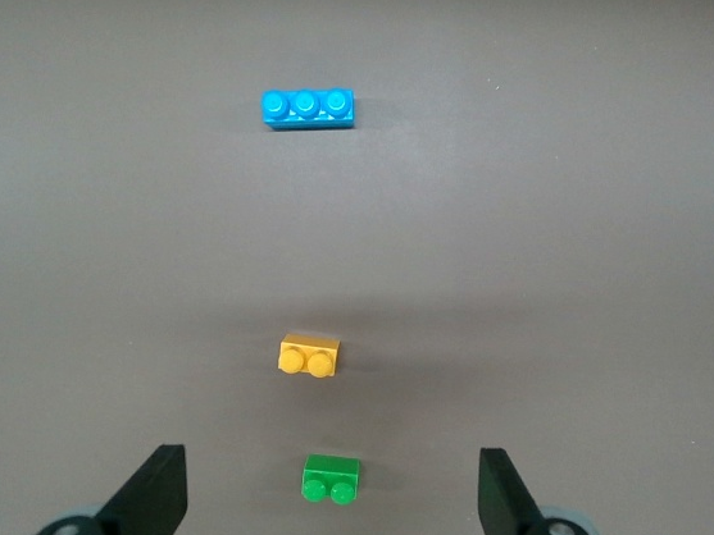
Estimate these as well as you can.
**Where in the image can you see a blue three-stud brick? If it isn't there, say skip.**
<308, 108>

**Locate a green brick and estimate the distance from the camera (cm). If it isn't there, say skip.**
<332, 478>, 56.3 cm

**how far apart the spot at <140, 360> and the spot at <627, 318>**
Close to 57.5 cm.

